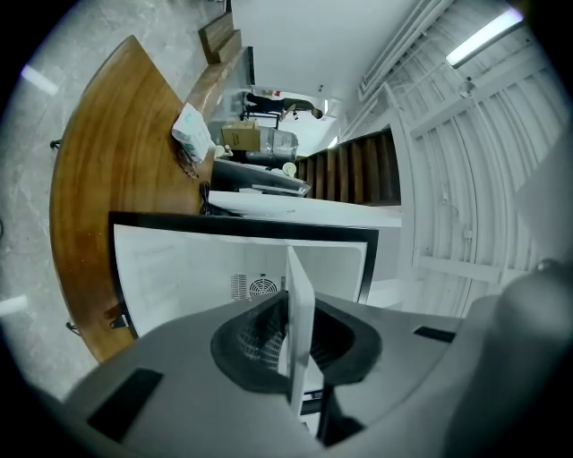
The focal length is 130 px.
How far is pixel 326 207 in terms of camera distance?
4.282ft

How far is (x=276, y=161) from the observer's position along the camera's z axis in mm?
2142

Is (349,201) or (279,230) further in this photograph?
(349,201)

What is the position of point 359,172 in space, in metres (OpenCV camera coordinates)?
(1.235, -0.957, 2.094)

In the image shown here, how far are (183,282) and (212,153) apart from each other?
1.975ft

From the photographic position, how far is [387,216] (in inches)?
55.32

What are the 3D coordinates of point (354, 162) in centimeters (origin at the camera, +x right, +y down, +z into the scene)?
(116.5, -113.6, 209.1)

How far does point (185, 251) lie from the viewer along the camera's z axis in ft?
1.10

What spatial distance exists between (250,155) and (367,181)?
196.6cm

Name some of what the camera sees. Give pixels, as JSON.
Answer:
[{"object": "shelf", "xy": [301, 318]}]

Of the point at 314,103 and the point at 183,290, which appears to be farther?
the point at 314,103

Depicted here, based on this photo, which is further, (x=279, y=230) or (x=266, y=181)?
(x=266, y=181)

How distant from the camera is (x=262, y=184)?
4.378 feet

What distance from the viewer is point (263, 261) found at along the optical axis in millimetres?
386

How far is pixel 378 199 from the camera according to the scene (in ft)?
6.19

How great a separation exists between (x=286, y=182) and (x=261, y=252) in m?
0.94

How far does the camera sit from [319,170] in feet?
8.77

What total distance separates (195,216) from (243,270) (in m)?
0.27
